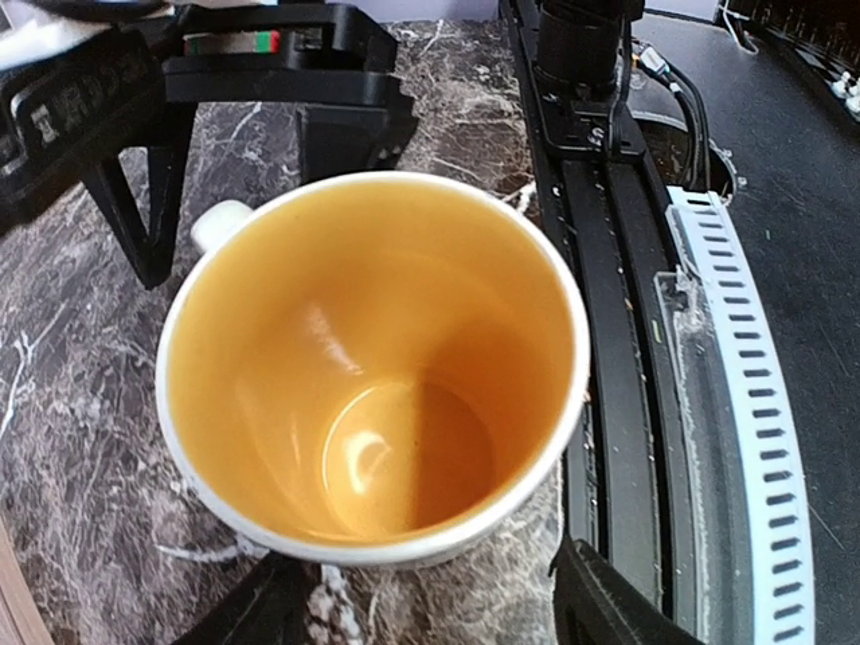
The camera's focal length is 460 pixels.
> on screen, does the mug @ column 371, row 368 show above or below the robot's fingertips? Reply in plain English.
In the 2D image, the mug @ column 371, row 368 is above the robot's fingertips.
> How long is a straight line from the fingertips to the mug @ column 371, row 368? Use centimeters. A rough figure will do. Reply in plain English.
About 7 centimeters from the mug @ column 371, row 368.
